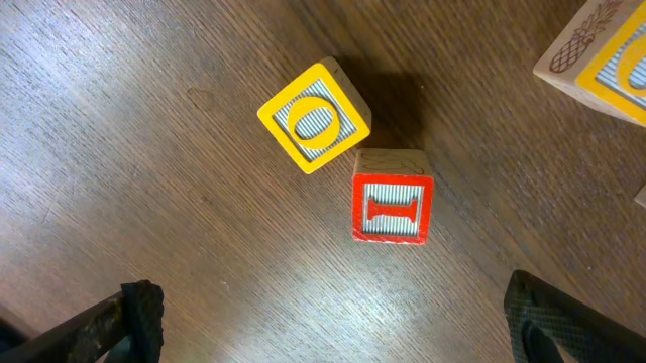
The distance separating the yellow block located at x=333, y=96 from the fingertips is 66 millimetres.
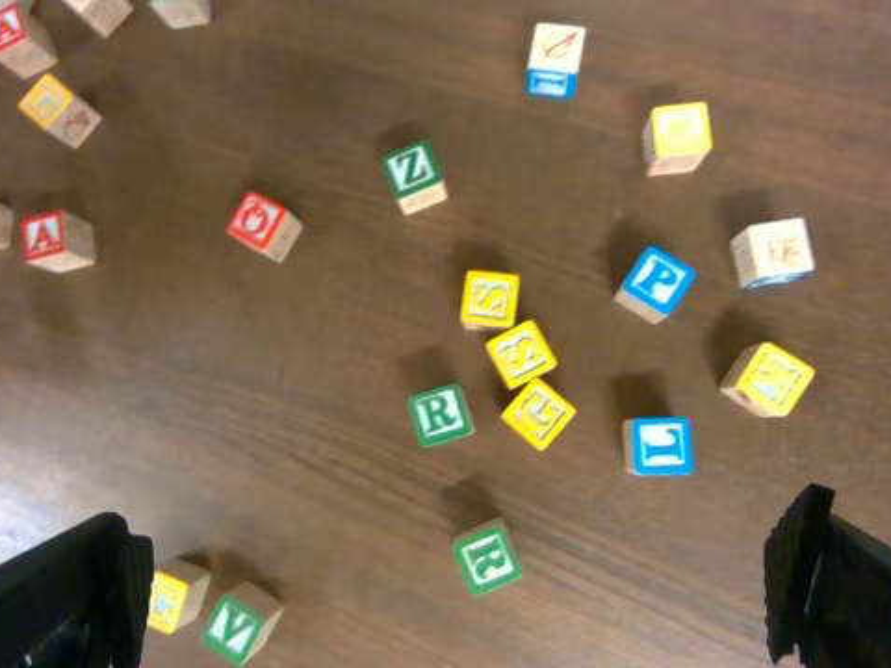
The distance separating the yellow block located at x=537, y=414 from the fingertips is 253 millimetres.
